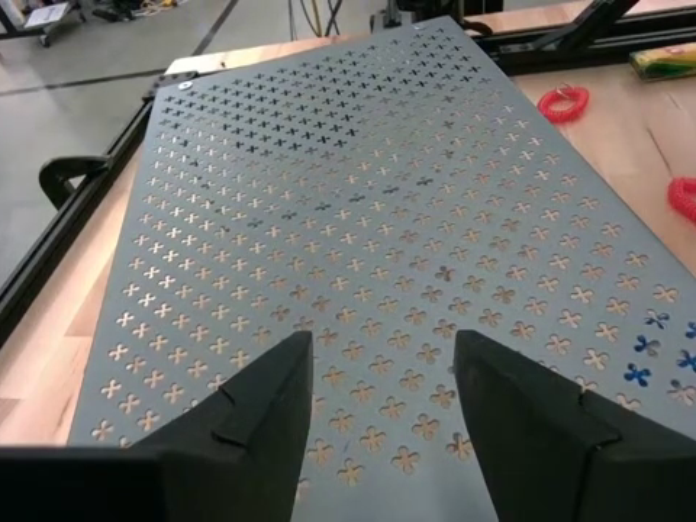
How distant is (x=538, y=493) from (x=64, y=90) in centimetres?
382.2

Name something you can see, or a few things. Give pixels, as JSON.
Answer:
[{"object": "mesh tray", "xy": [354, 218]}]

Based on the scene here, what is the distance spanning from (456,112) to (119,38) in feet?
13.750

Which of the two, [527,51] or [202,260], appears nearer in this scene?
[202,260]

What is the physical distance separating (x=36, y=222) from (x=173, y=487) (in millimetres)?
2520

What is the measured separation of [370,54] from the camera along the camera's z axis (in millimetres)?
306

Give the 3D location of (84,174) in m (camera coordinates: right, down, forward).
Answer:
(-0.284, -0.093, 0.501)

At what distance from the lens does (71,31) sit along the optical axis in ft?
13.063

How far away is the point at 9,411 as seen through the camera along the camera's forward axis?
331mm

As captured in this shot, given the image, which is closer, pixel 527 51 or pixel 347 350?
pixel 347 350

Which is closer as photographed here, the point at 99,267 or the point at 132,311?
the point at 132,311

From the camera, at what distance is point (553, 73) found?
0.512 meters

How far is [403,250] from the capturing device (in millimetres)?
185

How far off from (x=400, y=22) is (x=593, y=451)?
56.4 centimetres

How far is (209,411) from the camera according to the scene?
6.7 centimetres

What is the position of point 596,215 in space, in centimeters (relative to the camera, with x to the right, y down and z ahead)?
(9.5, -1.7, 17.9)

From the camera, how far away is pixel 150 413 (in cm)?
15.3

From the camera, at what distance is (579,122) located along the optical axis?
0.445m
